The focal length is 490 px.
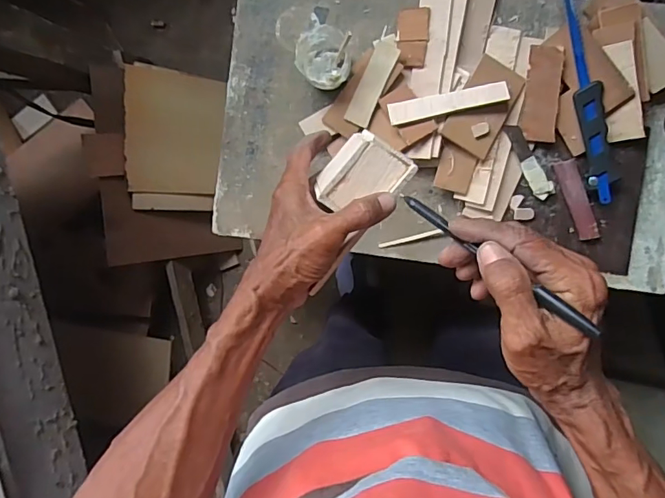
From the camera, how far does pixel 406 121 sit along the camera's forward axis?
55.9 centimetres

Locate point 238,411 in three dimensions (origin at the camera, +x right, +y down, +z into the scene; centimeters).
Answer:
(-6.3, 11.0, 34.2)

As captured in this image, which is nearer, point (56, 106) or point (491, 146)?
point (491, 146)

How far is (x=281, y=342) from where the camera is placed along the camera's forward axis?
1230 millimetres

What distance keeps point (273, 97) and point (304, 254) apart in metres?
0.35

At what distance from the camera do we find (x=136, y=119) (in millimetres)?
983

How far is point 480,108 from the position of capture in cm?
55.7

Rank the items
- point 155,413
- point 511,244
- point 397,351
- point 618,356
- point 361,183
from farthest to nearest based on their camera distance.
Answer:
point 618,356 > point 397,351 > point 361,183 > point 155,413 > point 511,244

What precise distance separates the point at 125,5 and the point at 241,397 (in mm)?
1204

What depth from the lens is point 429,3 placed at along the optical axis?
56.8 centimetres

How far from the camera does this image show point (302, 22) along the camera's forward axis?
23.76 inches

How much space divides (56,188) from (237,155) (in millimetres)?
829

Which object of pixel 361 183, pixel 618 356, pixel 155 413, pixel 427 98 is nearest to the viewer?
pixel 155 413

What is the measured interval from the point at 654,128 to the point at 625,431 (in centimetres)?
41.6

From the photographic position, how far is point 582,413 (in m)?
0.29

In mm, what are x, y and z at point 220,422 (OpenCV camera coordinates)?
(-73, 114, 333)

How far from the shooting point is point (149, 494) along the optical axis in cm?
29.9

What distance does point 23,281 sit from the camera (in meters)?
0.68

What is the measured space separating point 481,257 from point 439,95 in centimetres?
32.5

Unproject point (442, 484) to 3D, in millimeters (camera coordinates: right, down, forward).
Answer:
(61, 129, 273)

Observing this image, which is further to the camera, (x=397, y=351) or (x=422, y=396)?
(x=397, y=351)

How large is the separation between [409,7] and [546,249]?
416mm

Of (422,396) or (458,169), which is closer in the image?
(422,396)
